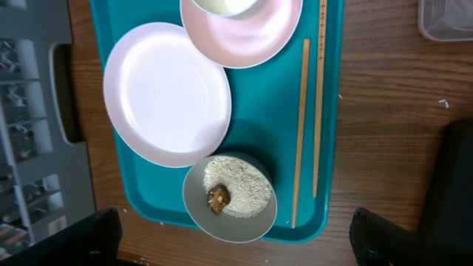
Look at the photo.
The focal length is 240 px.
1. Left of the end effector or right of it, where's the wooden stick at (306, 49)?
Right.
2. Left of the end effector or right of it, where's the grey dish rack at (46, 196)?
Left.
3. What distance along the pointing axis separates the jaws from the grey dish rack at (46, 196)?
20.6 centimeters.
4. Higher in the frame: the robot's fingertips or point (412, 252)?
The robot's fingertips.
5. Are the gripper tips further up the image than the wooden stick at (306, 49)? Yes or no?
No.
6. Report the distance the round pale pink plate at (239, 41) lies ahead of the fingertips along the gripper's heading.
21.8 centimeters.
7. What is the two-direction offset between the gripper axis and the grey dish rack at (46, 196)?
27.9 centimeters left, 16.1 centimeters down.
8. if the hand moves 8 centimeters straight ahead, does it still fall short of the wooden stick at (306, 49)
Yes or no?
Yes.
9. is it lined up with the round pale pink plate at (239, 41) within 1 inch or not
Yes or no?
No.
